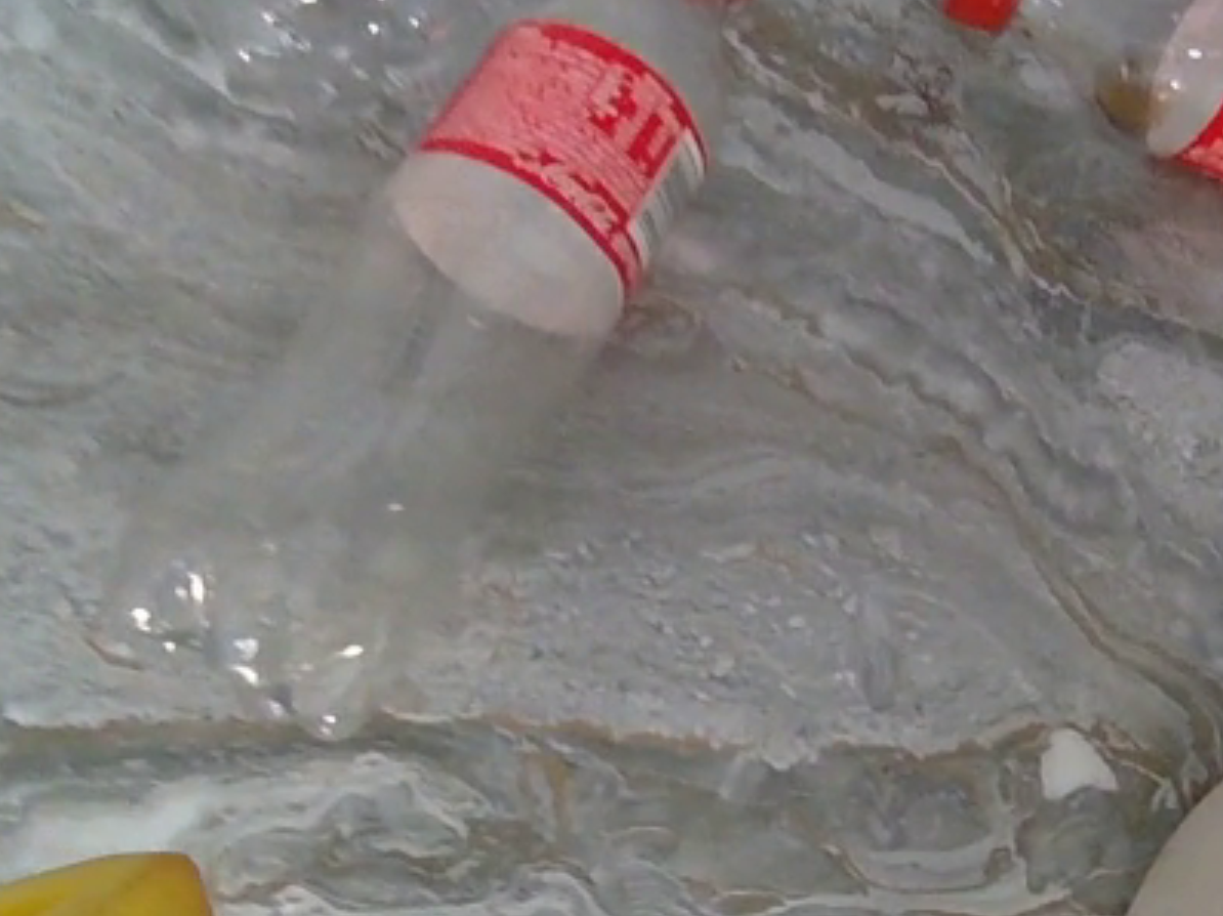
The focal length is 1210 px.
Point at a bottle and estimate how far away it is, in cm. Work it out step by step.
Location: (287, 560)
Opposite edges: (363, 235), (582, 371)
Span in pixels = sqrt((582 - 363)**2 + (371 - 235)**2) = 258 px
Actual span ~ 5.8 cm
Depth = focal length * actual span / span in pixels = 1210 * 5.8 / 258 = 27.2 cm
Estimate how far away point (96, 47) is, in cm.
31.1
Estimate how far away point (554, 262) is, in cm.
26.5
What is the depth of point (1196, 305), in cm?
37.9
